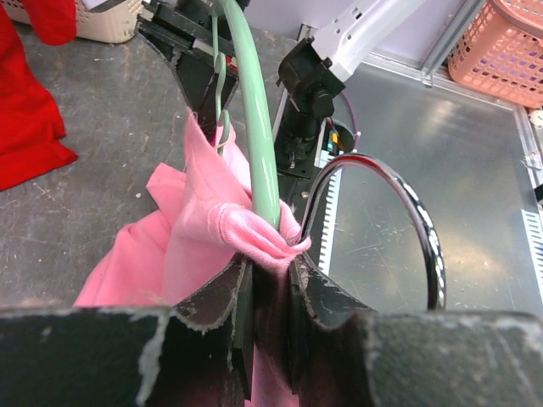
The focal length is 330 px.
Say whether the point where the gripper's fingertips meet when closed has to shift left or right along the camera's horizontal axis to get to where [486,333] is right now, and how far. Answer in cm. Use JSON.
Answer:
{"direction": "right", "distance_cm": 2.3}

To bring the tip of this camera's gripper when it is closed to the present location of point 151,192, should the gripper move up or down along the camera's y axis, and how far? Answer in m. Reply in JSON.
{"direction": "up", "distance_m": 0.033}

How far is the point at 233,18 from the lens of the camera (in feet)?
0.594

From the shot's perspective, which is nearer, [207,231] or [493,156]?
[207,231]

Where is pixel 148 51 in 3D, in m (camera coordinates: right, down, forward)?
(-0.234, -0.278, 0.601)

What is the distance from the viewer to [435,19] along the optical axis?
668 millimetres

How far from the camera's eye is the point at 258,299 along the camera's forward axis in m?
0.117

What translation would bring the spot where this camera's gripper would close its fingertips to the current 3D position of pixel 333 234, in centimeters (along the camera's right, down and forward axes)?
(8.4, 2.7, 33.4)

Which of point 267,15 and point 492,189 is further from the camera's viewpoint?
point 267,15

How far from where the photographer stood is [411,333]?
3.2 centimetres

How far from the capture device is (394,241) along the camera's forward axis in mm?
498

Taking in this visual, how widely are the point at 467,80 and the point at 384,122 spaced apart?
0.856 ft

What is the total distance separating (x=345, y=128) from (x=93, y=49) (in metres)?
0.467

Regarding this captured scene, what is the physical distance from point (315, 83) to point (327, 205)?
0.587 feet

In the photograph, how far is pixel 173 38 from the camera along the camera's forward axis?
0.944ft

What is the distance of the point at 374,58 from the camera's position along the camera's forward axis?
2.404ft

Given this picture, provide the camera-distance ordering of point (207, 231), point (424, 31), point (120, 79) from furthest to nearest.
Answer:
point (424, 31) → point (120, 79) → point (207, 231)

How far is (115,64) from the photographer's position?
569 mm

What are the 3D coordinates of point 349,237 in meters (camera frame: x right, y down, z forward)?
(0.106, 0.051, 0.486)

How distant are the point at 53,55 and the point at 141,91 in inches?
6.33

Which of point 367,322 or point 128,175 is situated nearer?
point 367,322

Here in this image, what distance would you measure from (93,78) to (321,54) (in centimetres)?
37.9

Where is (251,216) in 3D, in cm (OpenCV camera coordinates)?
(-0.9, 0.5, 12.0)

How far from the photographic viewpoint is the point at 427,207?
545 millimetres

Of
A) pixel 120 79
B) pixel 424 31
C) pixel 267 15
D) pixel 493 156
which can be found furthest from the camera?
pixel 267 15

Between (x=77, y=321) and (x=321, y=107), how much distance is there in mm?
464

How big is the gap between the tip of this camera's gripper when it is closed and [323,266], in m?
0.320
